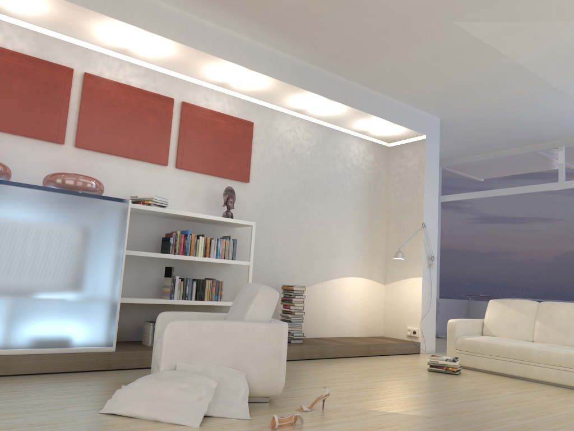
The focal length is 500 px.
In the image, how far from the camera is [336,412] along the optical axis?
3482mm

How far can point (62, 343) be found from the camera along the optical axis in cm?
424

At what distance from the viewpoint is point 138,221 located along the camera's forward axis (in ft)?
17.8

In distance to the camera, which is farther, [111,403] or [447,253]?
[447,253]

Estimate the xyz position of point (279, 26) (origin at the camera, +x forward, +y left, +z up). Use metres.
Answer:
(5.31, 0.08, 2.02)

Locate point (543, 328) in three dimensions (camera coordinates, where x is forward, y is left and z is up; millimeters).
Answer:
(5812, -2998, -1321)

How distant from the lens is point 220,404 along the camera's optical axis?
3210 millimetres

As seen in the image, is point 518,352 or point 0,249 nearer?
point 0,249

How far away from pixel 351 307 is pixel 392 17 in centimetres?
407

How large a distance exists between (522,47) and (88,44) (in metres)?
4.67

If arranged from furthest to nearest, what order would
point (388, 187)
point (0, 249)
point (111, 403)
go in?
point (388, 187) → point (0, 249) → point (111, 403)

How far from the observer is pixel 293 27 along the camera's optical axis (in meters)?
5.31

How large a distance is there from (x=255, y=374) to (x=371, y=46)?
3.87 meters

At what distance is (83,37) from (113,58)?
0.37 m

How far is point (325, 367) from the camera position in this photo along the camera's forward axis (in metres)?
5.36

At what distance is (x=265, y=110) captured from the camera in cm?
660

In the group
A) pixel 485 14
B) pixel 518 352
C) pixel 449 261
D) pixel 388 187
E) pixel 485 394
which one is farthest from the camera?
pixel 449 261

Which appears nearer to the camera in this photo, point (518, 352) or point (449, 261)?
point (518, 352)

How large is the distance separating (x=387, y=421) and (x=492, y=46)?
13.7 ft

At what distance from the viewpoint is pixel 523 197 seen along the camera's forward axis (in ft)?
43.1

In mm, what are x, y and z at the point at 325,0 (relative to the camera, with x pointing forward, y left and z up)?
(4784, -370, 2063)

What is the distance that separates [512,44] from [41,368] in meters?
5.59

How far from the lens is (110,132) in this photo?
5264mm
